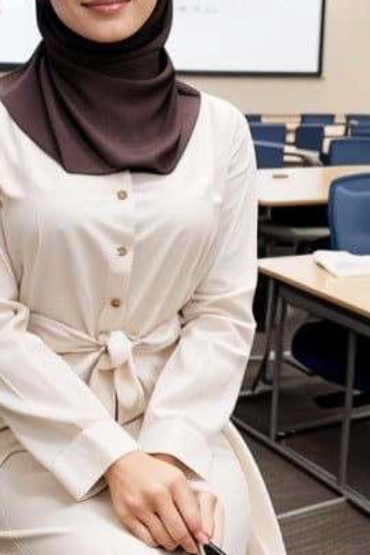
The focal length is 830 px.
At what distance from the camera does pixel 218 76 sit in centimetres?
975

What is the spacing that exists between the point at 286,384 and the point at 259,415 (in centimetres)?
40

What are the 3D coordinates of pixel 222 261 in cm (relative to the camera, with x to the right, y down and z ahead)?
(7, -3, 151)

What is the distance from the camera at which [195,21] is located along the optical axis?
9.45 meters

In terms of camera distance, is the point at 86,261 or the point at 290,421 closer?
the point at 86,261

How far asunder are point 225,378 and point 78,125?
50cm

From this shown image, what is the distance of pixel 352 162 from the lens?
591cm

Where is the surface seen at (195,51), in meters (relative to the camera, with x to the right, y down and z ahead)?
(0.11, -2.59, 9.54)

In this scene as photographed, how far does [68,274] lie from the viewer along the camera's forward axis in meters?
1.35

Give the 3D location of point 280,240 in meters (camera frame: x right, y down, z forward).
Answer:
(0.48, -0.19, 4.25)

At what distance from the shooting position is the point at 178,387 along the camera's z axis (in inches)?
54.6

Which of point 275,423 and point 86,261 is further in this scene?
point 275,423

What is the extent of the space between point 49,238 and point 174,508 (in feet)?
1.50

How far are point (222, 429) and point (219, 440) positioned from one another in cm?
2

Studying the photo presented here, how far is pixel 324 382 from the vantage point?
12.1 feet

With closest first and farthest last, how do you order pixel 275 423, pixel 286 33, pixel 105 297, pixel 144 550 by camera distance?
pixel 144 550, pixel 105 297, pixel 275 423, pixel 286 33

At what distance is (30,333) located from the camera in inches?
53.3

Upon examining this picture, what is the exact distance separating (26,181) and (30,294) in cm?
19

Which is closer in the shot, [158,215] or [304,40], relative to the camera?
[158,215]

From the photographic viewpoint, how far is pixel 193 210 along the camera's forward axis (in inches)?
55.1

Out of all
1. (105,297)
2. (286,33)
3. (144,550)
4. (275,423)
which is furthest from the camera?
(286,33)

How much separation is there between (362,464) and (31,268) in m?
1.91

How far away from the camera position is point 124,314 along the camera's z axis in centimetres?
140
